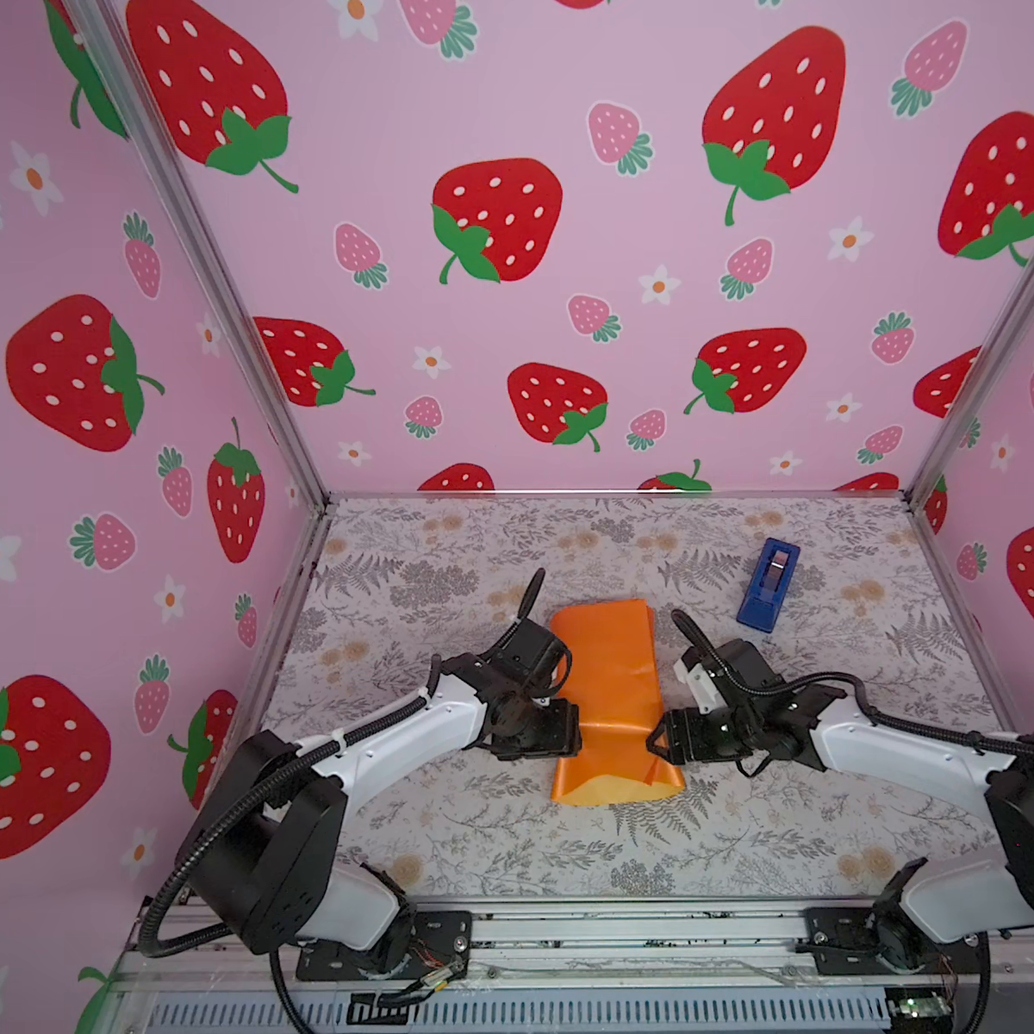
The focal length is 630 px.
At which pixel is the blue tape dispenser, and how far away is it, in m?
(761, 606), 0.997 m
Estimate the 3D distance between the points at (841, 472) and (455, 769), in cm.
90.8
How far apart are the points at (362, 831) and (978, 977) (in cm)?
75.8
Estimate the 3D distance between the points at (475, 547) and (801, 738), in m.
0.704
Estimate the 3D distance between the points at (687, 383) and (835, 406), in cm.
27.7
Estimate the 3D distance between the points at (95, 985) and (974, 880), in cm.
93.4
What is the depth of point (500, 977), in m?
0.737
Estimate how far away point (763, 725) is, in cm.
69.0
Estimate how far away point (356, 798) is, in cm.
48.0
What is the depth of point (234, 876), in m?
0.432
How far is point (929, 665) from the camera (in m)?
1.006
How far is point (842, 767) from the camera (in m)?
0.614
